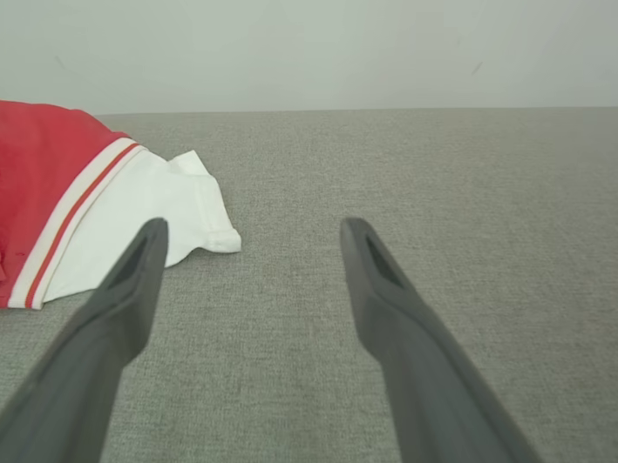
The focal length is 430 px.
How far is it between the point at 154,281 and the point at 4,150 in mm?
253

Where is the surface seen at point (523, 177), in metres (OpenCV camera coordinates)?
(0.156, -0.040, 0.332)

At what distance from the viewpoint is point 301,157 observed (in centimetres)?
35.1

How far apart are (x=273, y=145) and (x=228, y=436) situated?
25.3 cm

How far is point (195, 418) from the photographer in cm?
18.4

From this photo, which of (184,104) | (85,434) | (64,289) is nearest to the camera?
(85,434)

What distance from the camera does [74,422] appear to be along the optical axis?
0.061 metres

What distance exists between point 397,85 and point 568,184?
1.157 ft

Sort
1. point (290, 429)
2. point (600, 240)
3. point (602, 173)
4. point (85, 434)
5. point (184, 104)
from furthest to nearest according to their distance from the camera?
point (184, 104), point (602, 173), point (600, 240), point (290, 429), point (85, 434)

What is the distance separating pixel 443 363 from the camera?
78 mm

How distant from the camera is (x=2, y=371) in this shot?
0.193m

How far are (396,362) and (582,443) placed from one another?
0.151 metres

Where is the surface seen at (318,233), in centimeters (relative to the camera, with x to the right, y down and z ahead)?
(0.6, 0.1, 27.1)

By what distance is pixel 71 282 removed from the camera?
0.762 ft

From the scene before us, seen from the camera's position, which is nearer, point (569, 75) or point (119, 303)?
point (119, 303)

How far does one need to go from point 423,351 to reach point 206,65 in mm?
593

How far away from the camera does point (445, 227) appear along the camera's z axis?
0.280 metres

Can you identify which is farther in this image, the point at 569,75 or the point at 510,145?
the point at 569,75

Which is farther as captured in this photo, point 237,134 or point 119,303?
point 237,134

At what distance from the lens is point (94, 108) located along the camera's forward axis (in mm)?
608

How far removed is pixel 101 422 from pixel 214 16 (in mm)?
587

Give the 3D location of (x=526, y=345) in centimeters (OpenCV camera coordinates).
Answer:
(10.3, 5.4, 21.8)

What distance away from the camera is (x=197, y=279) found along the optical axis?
0.240 m
